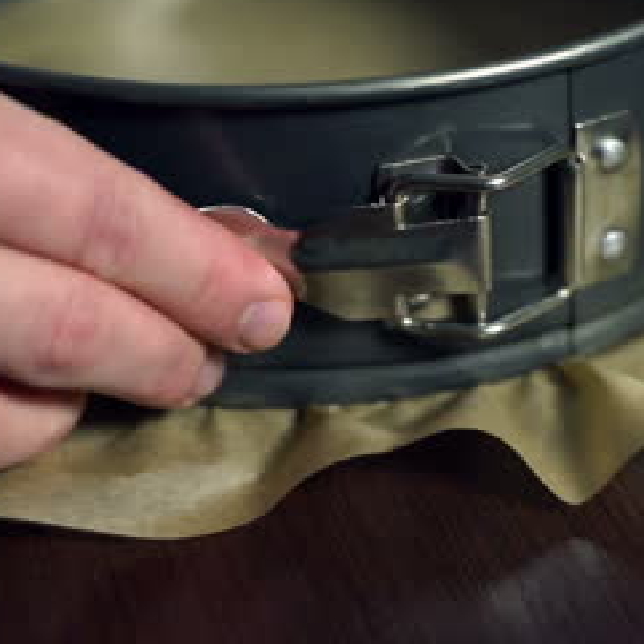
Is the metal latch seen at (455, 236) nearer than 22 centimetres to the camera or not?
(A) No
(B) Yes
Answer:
(A)
